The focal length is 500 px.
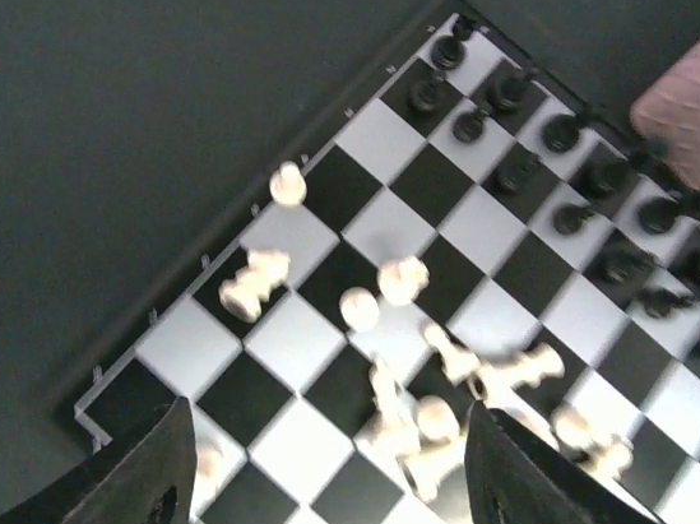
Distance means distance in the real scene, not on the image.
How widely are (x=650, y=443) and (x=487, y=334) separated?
0.09 meters

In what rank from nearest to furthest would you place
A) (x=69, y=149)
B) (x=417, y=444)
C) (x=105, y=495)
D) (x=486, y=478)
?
(x=105, y=495)
(x=486, y=478)
(x=417, y=444)
(x=69, y=149)

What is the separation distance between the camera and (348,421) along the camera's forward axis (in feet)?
0.69

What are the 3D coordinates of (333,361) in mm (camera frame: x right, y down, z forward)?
(-7, 43, 215)

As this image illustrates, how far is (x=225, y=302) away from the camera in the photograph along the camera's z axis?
21.2 cm

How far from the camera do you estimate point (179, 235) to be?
0.23 meters

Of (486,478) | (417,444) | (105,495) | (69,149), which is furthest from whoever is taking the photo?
(69,149)

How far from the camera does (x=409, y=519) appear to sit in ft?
0.69

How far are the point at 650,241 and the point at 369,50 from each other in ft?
0.56

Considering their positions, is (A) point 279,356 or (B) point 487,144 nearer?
(A) point 279,356

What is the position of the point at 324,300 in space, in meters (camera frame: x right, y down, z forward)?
(-0.011, 0.017, 0.219)

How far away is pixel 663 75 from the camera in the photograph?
0.29 meters

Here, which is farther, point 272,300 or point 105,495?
point 272,300

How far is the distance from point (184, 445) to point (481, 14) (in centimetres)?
25.0

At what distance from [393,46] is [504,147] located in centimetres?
7.4

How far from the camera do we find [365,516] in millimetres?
206

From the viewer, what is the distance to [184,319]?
0.684 ft

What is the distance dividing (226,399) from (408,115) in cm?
15.4

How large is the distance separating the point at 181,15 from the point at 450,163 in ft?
0.51

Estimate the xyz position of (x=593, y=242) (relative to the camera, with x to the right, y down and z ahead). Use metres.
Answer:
(0.117, -0.009, 0.243)

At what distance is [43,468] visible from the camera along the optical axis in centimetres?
20.4

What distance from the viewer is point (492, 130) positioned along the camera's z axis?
0.806 feet

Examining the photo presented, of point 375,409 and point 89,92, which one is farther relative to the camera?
point 89,92
